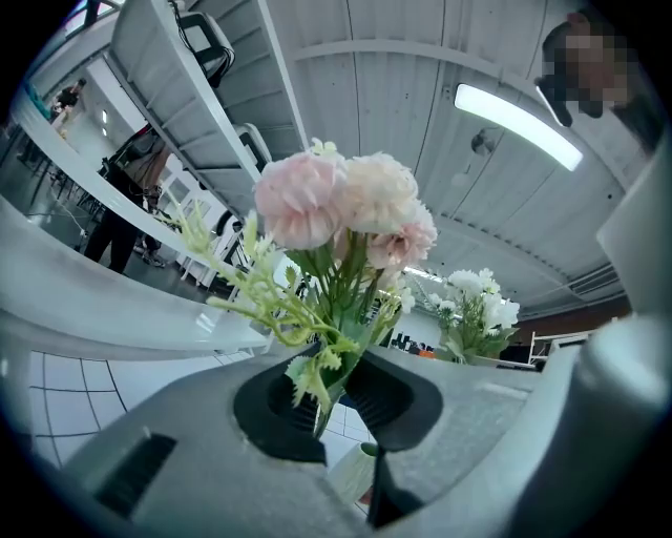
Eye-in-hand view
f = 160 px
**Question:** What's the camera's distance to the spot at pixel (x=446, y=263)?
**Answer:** approx. 2.996 meters

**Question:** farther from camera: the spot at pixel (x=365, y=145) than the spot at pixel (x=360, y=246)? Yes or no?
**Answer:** yes

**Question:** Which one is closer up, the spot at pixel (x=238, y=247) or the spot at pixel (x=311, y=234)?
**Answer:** the spot at pixel (x=311, y=234)

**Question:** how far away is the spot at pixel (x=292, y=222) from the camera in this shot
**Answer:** approx. 0.089 meters

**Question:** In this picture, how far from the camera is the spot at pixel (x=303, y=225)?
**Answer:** approx. 0.088 meters

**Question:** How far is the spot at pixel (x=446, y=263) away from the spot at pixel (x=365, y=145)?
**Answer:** approx. 2.828 meters

